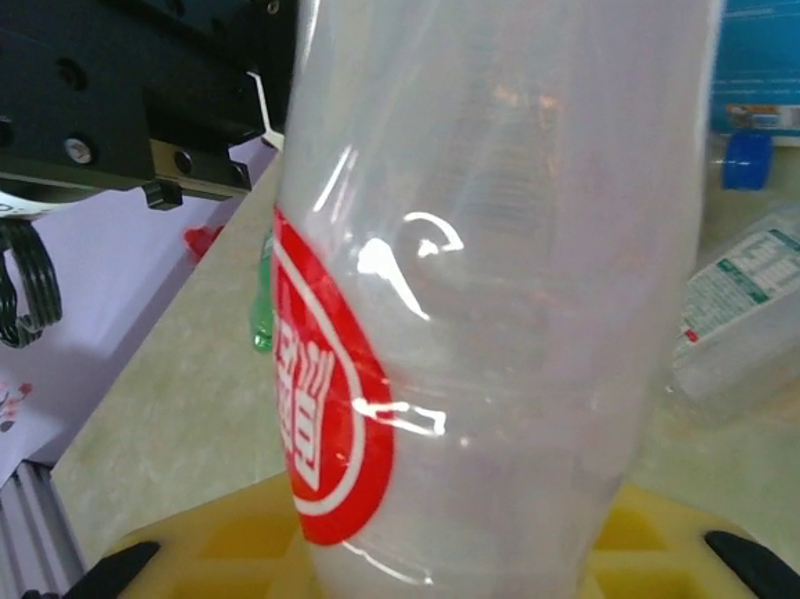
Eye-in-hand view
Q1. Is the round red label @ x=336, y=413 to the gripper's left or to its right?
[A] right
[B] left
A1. B

